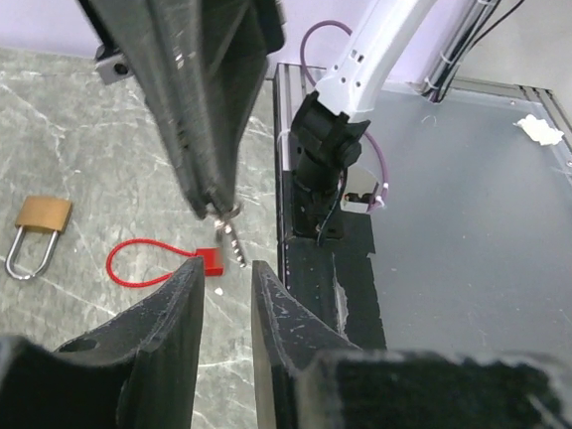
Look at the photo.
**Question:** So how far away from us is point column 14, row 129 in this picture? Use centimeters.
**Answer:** ~59.0 centimeters.

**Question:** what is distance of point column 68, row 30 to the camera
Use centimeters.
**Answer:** ~72.4 centimeters.

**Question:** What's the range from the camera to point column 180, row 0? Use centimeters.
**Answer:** ~11.1 centimeters.

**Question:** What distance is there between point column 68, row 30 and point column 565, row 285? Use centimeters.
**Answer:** ~88.9 centimeters.

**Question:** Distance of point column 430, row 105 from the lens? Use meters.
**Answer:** ~0.828 meters.

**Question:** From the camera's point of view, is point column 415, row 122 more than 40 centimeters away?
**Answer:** Yes.

